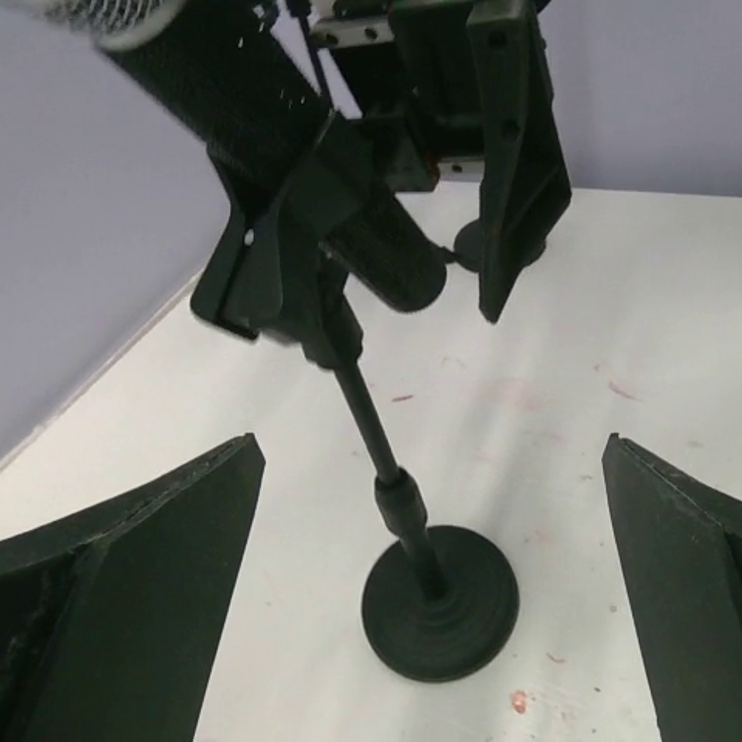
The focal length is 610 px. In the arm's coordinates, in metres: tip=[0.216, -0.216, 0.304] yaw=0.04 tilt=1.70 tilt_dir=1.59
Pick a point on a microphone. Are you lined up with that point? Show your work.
Microphone: at (207, 57)
Where the gripper would land if it went straight down: below the picture
Gap right in the picture ≈ -0.048 m
Gap up in the picture ≈ 0.081 m
Picture right, in the arm's axes = (cos(yaw), sin(yaw)) = (cos(0.04), sin(0.04)) = (0.999, 0.040)
Picture up, in the arm's axes = (-sin(yaw), cos(yaw)) = (-0.040, 0.999)
Move = gap right × picture right + gap up × picture up = -0.048 × (0.999, 0.040) + 0.081 × (-0.040, 0.999) = (-0.051, 0.079) m
Target = tip + move = (0.216, -0.216) + (-0.051, 0.079) = (0.165, -0.137) m
Length of the move = √((-0.051)² + 0.079²) = 0.094 m
Lined up (within 0.02 m)? 0.094 ≥ 0.02, so no
